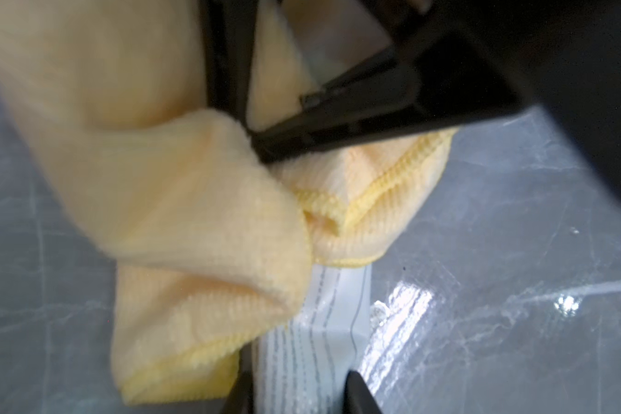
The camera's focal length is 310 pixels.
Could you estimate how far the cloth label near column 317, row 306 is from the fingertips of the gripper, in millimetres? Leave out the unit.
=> 27
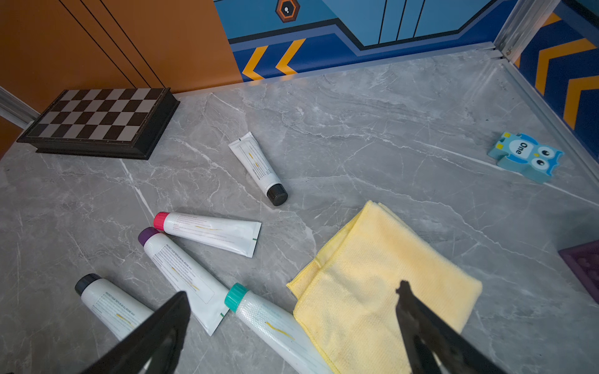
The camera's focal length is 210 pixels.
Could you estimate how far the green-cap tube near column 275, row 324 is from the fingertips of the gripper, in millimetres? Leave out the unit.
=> 179
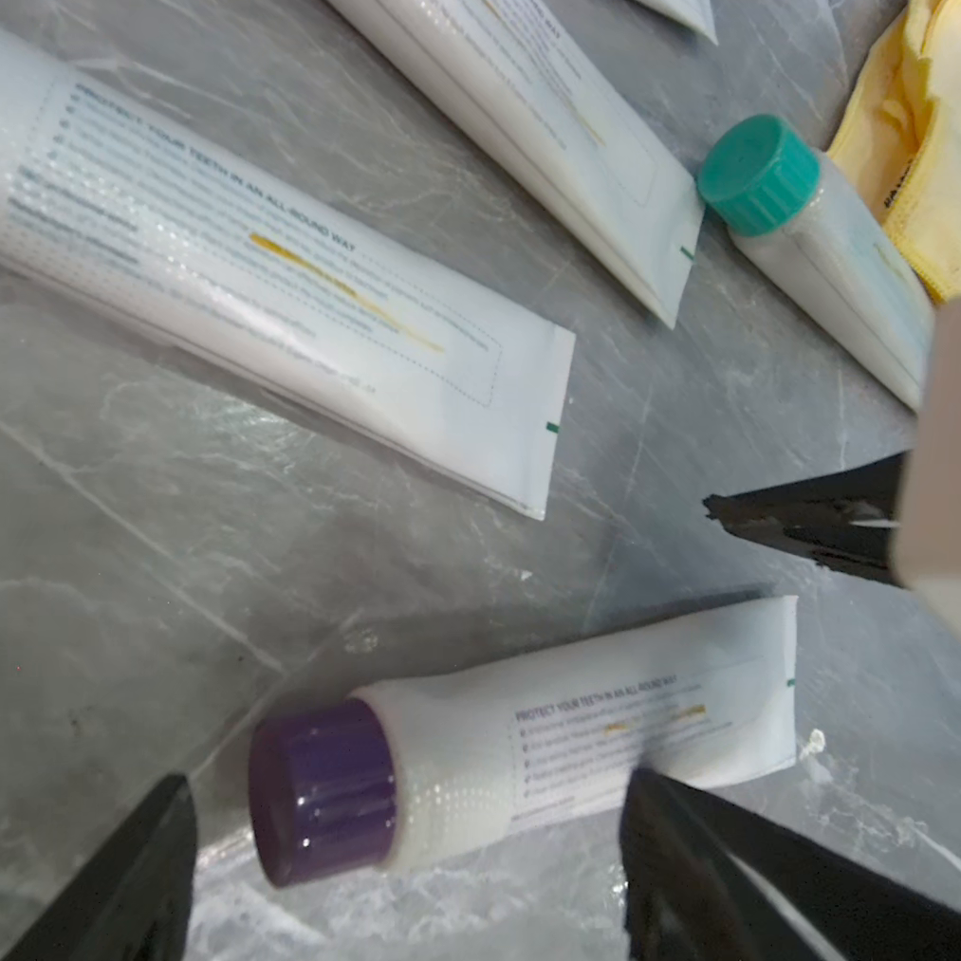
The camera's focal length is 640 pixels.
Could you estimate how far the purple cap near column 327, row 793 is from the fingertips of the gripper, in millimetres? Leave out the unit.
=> 26
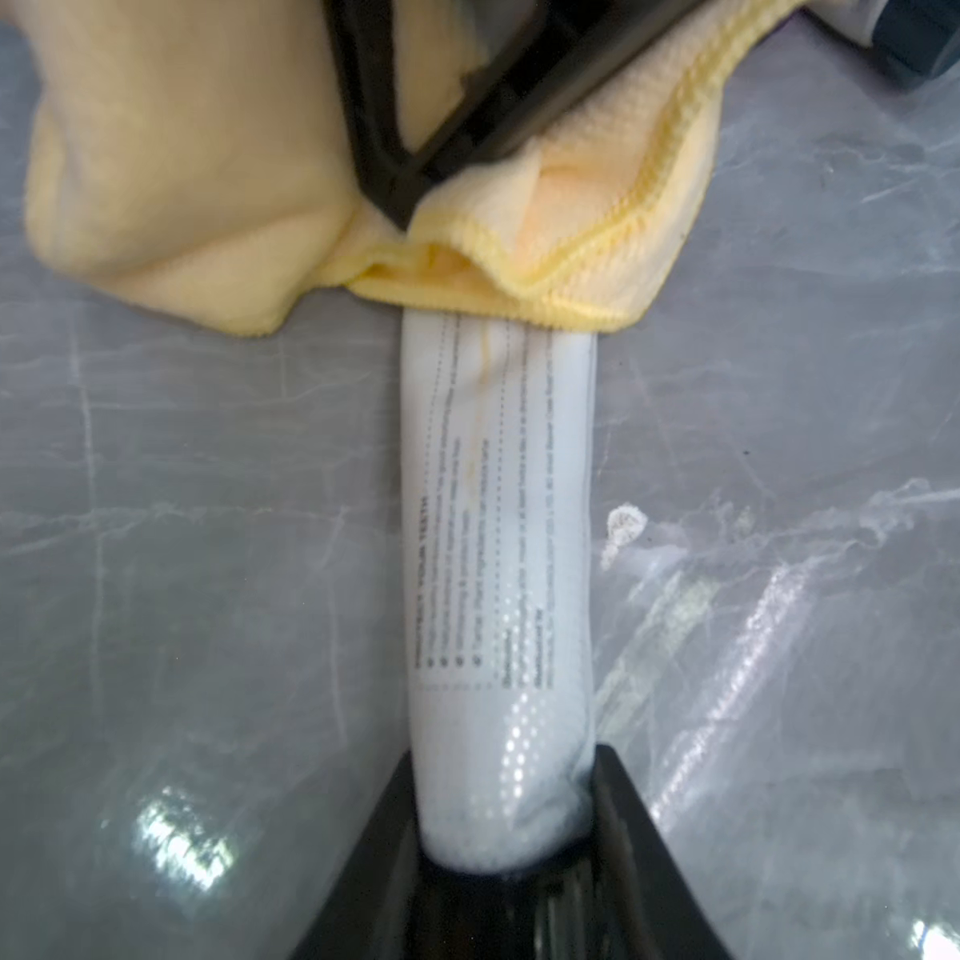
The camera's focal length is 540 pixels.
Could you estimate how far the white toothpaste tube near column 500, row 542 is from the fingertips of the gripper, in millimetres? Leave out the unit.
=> 40
